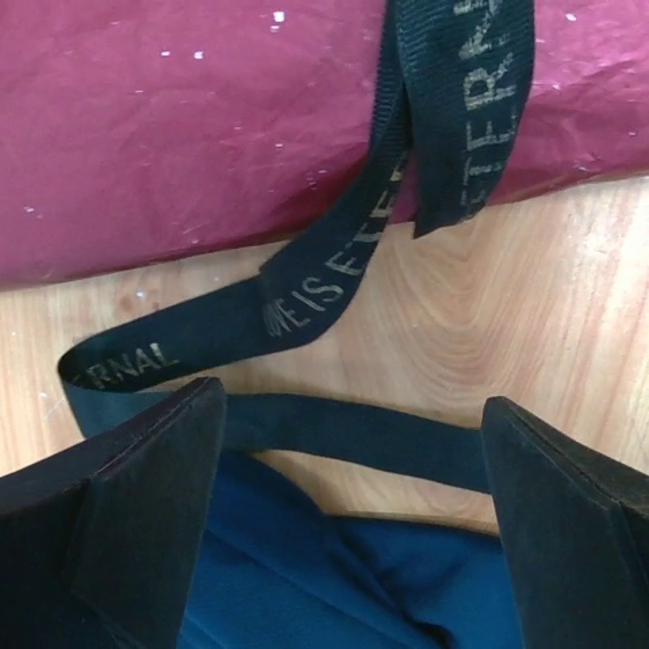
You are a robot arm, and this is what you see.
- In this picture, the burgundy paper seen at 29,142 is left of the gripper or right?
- Left, that's it.
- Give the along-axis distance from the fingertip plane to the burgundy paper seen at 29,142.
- Around 31 millimeters to go.
